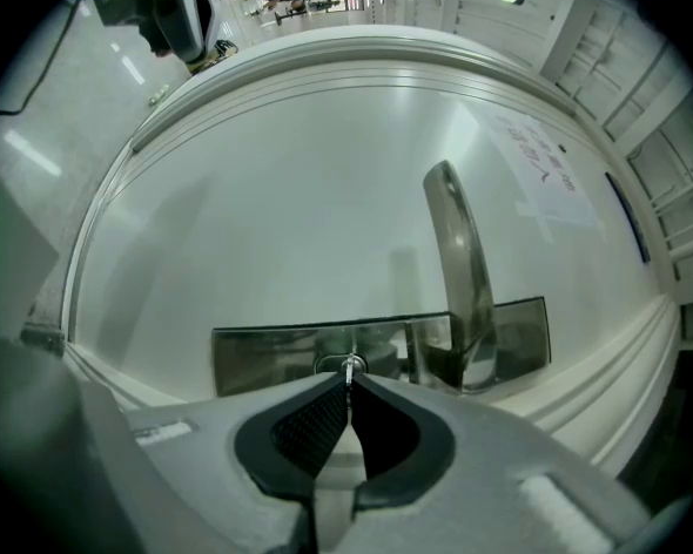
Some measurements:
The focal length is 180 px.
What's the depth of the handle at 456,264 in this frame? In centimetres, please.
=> 8.2 cm
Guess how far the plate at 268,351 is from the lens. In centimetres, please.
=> 13.1 cm
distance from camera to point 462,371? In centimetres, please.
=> 6.9 cm
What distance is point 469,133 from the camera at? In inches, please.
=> 7.5 in
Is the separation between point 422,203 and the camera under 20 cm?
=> yep
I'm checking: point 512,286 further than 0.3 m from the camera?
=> nope
